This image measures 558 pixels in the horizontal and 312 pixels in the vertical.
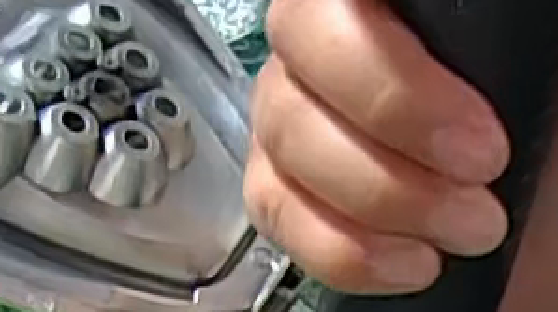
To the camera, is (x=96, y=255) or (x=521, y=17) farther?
(x=96, y=255)

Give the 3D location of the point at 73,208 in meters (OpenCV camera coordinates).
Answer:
(-0.048, 0.012, 0.246)

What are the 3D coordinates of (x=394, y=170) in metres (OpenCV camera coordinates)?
(0.020, 0.003, 0.190)

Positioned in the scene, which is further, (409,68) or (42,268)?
(42,268)

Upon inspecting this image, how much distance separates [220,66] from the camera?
30.9 centimetres

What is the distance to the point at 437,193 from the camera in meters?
0.190

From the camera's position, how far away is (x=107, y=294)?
238 millimetres

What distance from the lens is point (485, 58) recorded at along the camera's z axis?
19.9 centimetres

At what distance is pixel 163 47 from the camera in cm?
30.6

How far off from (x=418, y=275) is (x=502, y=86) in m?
0.038

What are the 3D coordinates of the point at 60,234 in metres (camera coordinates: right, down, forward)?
(-0.051, 0.018, 0.246)

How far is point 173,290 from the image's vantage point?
254 mm

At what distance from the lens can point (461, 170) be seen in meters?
0.189

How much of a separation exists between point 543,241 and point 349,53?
0.065m

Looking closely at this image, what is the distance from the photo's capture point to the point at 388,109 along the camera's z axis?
0.611ft

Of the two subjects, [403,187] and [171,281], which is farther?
[171,281]

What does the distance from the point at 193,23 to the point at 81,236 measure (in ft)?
0.291

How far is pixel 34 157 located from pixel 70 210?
0.015 m

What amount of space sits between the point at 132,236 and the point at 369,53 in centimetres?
9.0

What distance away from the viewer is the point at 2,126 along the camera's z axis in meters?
0.238
